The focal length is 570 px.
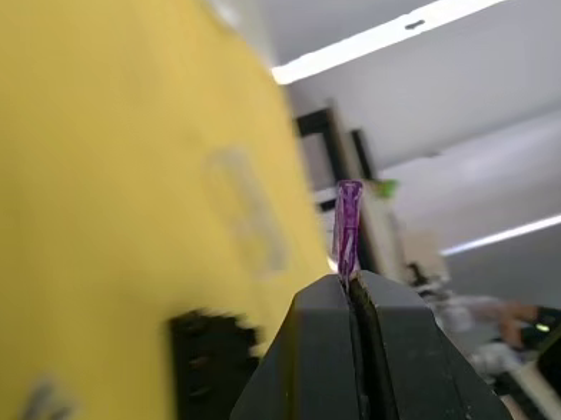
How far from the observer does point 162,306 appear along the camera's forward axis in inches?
9.67

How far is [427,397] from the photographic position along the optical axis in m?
0.06

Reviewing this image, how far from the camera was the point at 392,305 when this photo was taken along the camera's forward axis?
2.97 inches

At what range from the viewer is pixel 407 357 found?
0.07m

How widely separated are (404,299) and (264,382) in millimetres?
24

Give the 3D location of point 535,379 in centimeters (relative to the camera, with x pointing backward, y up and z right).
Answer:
(-26.8, -8.4, 12.7)

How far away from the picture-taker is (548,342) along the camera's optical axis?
0.27 meters

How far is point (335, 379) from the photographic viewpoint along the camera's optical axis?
6.3 cm

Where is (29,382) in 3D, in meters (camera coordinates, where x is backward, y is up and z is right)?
(-0.158, -0.050, -0.073)

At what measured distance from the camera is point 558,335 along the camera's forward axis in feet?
0.87

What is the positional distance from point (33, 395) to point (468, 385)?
0.14m

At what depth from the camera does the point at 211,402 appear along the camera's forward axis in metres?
0.23

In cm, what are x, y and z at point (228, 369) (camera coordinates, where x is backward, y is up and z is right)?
(-23.8, -6.9, -2.3)

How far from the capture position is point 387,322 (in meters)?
0.07
